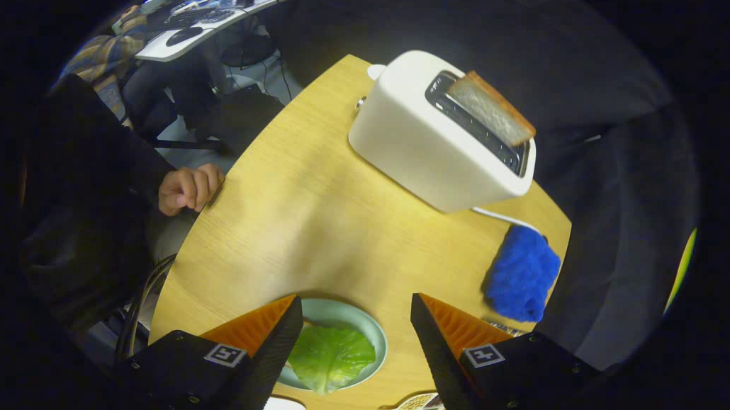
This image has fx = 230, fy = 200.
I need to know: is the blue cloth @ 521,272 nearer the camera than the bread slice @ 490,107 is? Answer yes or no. No.
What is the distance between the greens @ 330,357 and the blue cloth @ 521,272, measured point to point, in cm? 34.1 cm.
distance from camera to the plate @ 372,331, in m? 0.290 m.
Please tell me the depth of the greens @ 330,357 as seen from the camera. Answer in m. 0.253 m.
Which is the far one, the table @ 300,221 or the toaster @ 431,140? The table.
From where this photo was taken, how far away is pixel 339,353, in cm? 26.1 cm.
